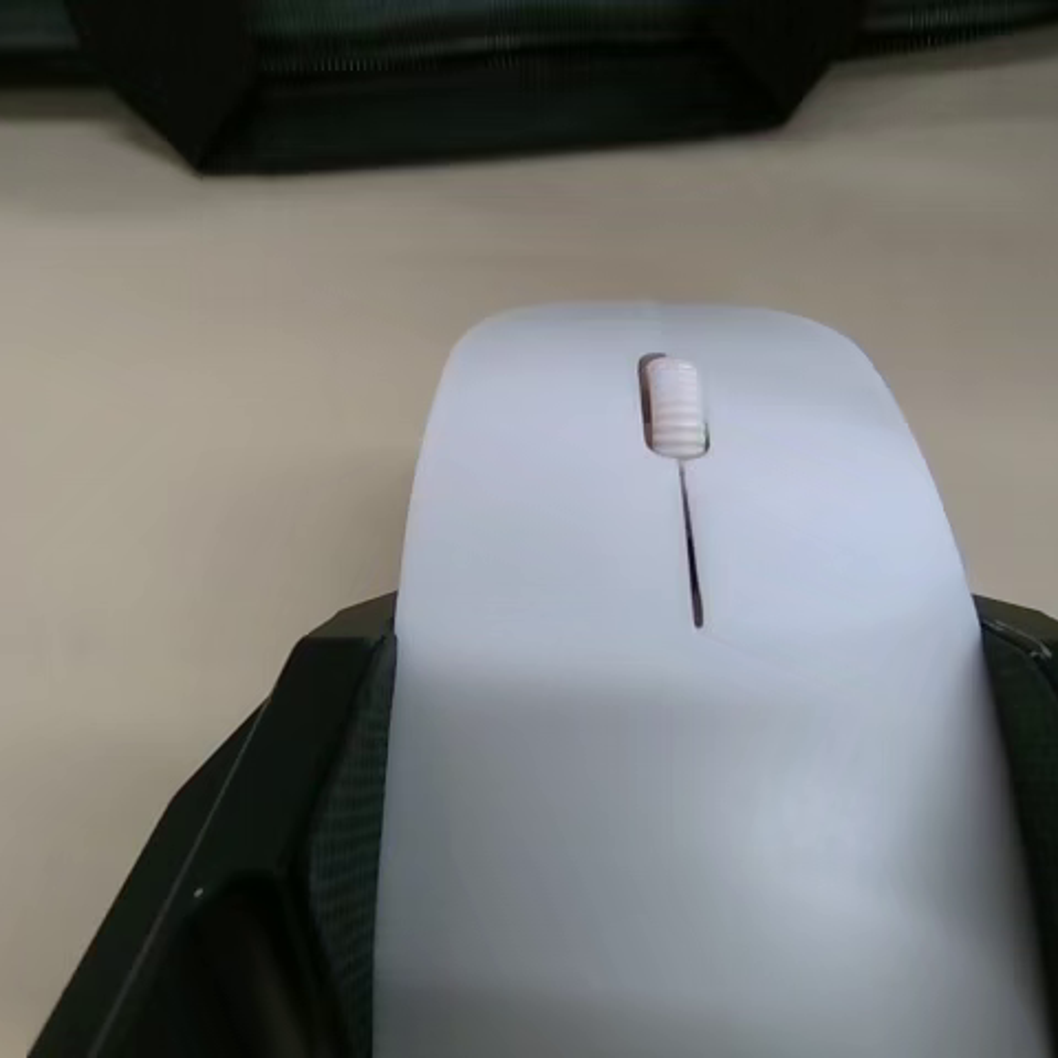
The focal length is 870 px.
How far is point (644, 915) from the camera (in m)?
0.07
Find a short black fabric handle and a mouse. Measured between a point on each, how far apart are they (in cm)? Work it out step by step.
Short black fabric handle: at (181, 60), depth ≈ 17.4 cm
Mouse: at (702, 821), depth ≈ 7.1 cm
Difference in the image plane ≈ 15.0 cm
Depth difference = 17.4 − 7.1 = 10.3 cm
Straight-line distance = √(difference in the image plane² + depth difference²) = √(15.0² + 10.3²) = 18.2 cm
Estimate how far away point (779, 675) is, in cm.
7.7
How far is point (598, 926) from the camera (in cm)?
6.8
